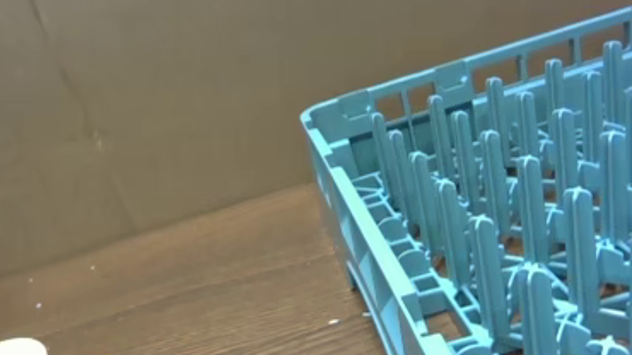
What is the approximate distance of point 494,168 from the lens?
0.425 m

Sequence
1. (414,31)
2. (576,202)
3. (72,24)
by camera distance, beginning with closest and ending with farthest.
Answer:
(576,202) → (72,24) → (414,31)

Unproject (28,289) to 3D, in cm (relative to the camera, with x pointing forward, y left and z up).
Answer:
(57.7, 32.0, -12.4)

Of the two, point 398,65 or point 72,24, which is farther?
point 398,65

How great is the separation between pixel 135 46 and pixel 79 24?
2.32 inches

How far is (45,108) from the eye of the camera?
0.561 metres

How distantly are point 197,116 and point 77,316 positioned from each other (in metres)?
0.241

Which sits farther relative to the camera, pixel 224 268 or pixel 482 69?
pixel 482 69

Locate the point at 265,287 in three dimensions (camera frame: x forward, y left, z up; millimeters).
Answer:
(470, 44, -95)

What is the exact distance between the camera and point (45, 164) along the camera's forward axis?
58.2 centimetres

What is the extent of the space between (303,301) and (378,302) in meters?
0.138

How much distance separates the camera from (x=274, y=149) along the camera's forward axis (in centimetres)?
62.5

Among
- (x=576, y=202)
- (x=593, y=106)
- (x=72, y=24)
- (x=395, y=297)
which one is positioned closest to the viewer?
(x=395, y=297)

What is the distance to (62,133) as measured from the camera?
574 millimetres

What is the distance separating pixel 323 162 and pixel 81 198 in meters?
0.334

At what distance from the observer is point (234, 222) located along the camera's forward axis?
1.969 feet

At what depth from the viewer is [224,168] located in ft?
2.040

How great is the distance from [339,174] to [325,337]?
116 mm

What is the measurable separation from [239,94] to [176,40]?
8.7cm

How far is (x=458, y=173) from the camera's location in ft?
1.693

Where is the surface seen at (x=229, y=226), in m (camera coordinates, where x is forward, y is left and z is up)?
(0.595, 0.095, -0.053)

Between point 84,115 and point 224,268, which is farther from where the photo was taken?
point 84,115

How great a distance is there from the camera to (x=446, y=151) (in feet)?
1.732
